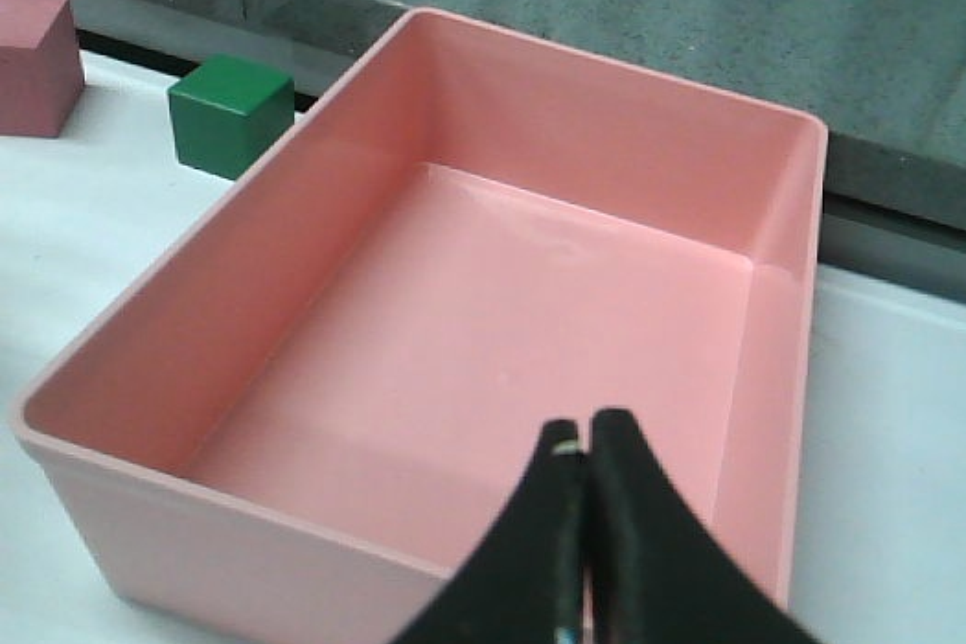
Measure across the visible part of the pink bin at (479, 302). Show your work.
Actual size ≈ 25.0 cm
Edges: (99, 317), (805, 373)
Apparent size = √((805 − 99)² + (373 − 317)²) = 708 px
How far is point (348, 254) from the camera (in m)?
0.483
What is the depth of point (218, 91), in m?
0.504
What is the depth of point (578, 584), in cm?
8.0
